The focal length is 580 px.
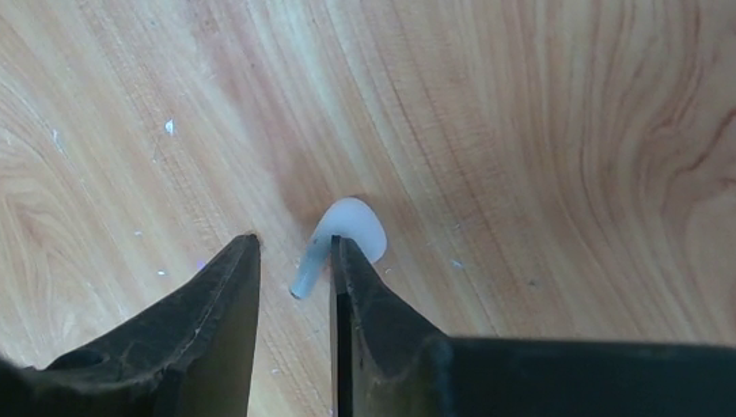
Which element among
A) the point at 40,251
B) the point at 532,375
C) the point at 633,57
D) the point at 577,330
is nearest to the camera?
the point at 532,375

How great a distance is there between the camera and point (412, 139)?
0.152m

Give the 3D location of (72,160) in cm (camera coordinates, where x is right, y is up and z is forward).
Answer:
(-9.2, 1.5, 17.2)

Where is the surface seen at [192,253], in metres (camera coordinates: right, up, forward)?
(-0.054, -0.014, 0.175)

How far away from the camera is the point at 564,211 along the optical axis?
0.152m

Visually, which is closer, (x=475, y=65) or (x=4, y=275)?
(x=475, y=65)

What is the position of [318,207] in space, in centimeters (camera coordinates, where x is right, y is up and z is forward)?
(-1.4, 0.1, 16.3)

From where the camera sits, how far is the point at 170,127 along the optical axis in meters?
0.162

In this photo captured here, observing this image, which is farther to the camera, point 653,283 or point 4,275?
point 4,275

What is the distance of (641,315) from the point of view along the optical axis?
15.7cm

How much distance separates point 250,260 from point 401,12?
0.070 metres

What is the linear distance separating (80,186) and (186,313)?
0.344 ft

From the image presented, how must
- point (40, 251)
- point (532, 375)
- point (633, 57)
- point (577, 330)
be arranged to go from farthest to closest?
1. point (40, 251)
2. point (577, 330)
3. point (633, 57)
4. point (532, 375)

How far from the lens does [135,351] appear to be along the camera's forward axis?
0.243 feet

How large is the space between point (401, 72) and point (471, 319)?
0.231 ft

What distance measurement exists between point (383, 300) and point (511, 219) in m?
0.067

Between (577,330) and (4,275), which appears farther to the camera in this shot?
(4,275)

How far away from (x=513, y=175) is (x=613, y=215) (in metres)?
0.026

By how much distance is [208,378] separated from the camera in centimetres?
8.5

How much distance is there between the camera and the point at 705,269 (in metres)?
0.151

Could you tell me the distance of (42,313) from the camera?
193 millimetres

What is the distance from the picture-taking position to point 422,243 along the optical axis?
0.161 meters

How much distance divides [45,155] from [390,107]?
109 mm
